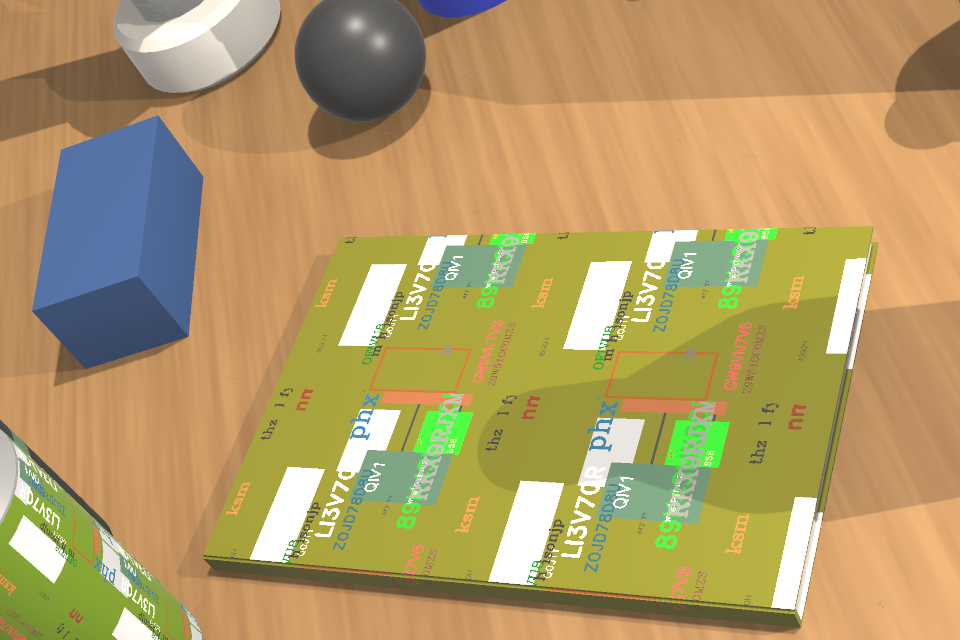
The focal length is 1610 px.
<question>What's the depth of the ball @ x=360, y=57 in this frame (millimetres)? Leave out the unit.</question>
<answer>669</answer>
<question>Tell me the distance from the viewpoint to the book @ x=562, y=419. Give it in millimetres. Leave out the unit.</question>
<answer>554</answer>
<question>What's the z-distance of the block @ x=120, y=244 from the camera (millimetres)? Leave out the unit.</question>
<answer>658</answer>
